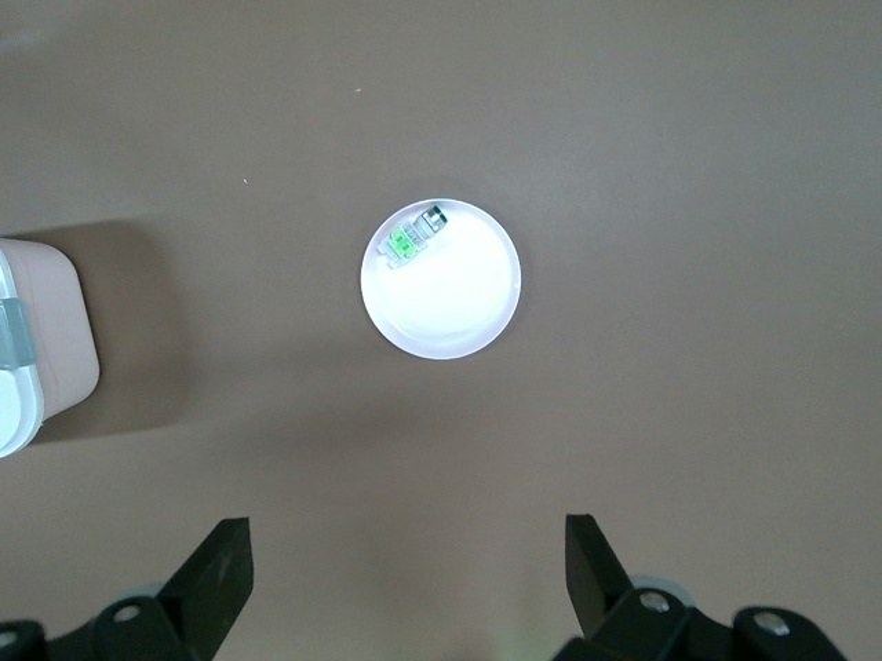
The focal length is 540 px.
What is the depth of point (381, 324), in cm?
62.7
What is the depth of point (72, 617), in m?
0.70
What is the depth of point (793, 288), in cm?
62.6
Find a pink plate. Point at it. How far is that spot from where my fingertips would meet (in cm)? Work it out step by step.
Where the fingertips would meet: pixel (408, 526), depth ≈ 16.4 cm
Pink plate: pixel (441, 280), depth ≈ 63.1 cm
Ahead = object depth − fingertip depth = 63.1 − 16.4 = 46.7 cm
Right of the fingertips ≈ 0.8 cm
Down from the fingertips ≈ -12.2 cm
Distance = √(ahead² + right² + down²) = √(46.7² + 0.8² + (-12.2)²) = 48.3 cm
